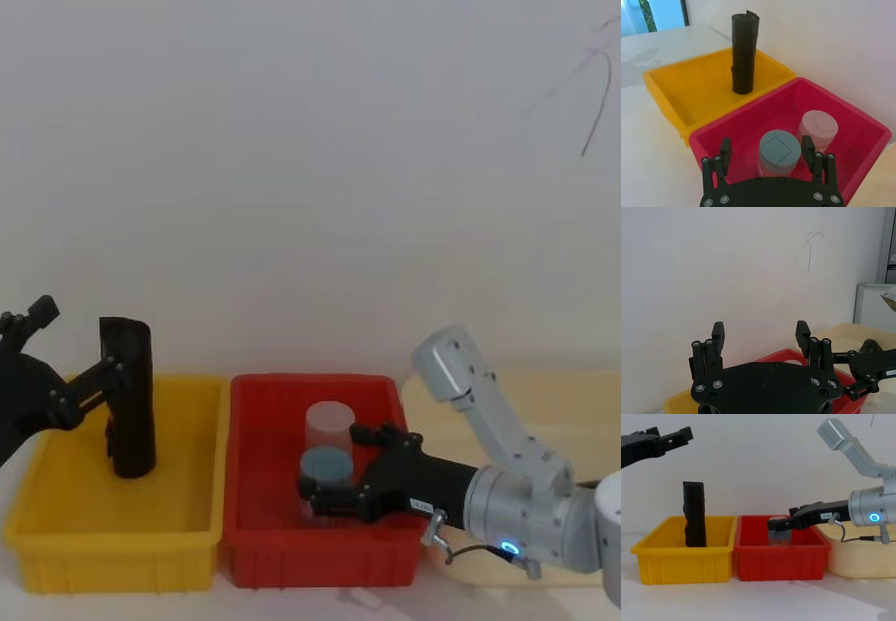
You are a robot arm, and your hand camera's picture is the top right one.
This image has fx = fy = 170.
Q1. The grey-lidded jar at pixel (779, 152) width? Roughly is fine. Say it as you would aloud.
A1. five centimetres

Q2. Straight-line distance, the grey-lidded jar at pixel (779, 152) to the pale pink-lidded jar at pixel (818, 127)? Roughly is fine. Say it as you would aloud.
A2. seven centimetres

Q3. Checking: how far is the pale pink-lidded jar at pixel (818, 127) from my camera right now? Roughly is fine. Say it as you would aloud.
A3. twenty-three centimetres

